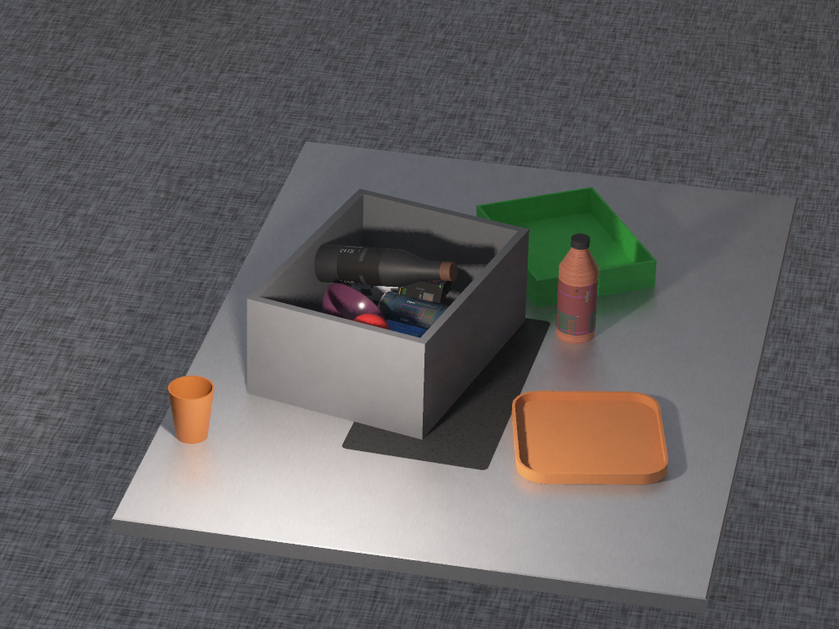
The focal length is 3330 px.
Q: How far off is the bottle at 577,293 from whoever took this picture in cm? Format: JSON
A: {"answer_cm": 529}
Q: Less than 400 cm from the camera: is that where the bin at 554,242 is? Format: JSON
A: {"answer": false}
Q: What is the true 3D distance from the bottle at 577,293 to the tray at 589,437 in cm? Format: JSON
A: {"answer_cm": 30}
